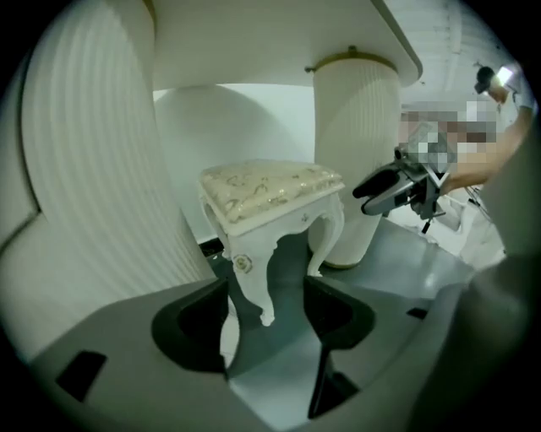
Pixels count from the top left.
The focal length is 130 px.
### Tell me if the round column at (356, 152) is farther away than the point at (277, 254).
No.

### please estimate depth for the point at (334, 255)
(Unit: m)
0.452

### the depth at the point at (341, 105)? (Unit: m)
0.244

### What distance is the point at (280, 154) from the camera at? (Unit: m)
0.595

